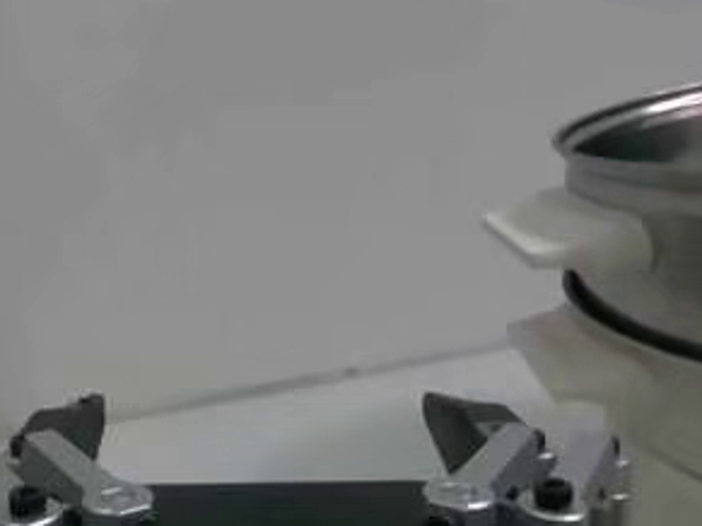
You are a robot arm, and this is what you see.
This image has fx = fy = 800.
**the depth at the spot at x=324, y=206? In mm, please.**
679 millimetres

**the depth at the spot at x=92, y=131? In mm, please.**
635 millimetres

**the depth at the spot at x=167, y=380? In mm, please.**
698 millimetres

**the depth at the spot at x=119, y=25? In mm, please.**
617 millimetres

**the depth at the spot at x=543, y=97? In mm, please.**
682 millimetres

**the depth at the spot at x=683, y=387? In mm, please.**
327 millimetres

